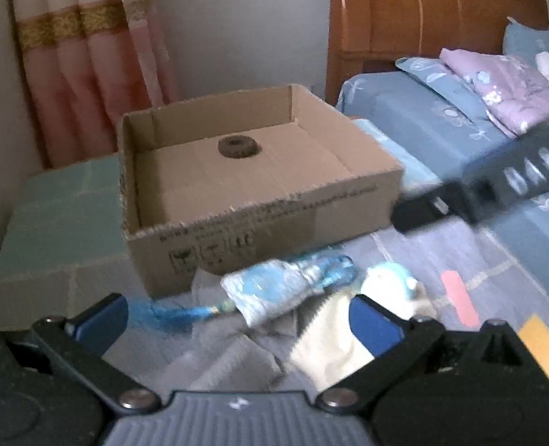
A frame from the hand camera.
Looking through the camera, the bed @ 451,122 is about 865 millimetres away.
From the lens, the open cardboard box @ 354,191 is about 294 millimetres away.
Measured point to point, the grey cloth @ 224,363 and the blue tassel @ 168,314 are 67 millimetres apart.
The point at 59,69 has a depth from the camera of 541 millimetres.
